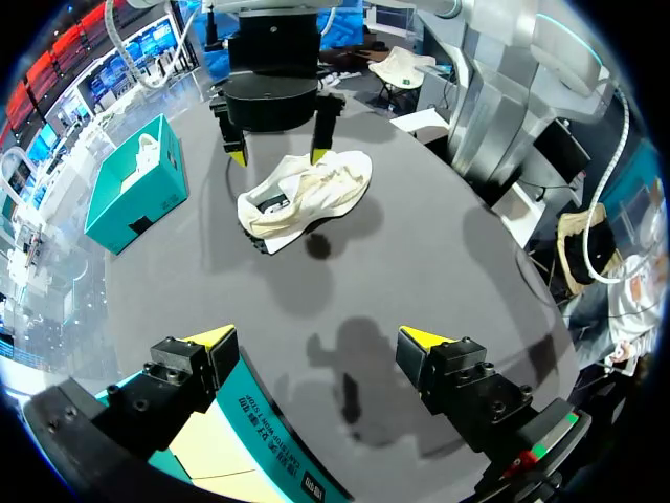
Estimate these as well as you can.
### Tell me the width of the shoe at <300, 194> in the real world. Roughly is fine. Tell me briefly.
Width-wise, the shoe at <300, 194> comes in at 13 cm.

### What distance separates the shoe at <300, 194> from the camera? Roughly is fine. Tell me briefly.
Along the camera's viewing axis, the shoe at <300, 194> is 35 cm out.

